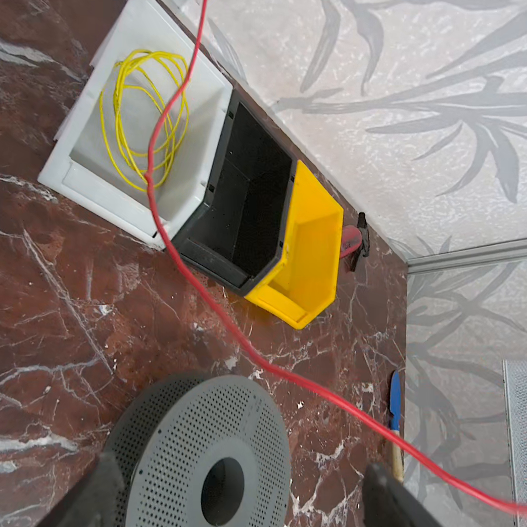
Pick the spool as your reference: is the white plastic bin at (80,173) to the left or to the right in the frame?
left
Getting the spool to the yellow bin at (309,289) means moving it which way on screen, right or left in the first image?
right
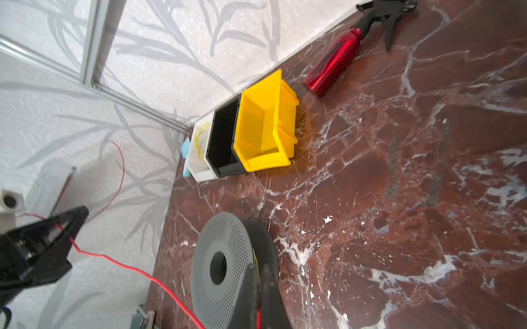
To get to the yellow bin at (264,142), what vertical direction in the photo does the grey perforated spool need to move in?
up
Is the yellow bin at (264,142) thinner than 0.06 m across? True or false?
false
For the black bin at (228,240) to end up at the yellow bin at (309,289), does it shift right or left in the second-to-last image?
right
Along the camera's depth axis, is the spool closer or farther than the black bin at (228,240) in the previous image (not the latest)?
closer
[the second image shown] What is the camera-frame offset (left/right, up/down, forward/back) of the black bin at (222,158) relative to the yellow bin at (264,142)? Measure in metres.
left by 0.117 m; down by 0.035 m; forward by 0.066 m
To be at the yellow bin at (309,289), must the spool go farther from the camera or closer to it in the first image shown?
farther
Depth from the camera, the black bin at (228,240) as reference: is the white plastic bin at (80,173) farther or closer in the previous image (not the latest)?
closer
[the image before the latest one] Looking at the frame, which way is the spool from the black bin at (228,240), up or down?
down
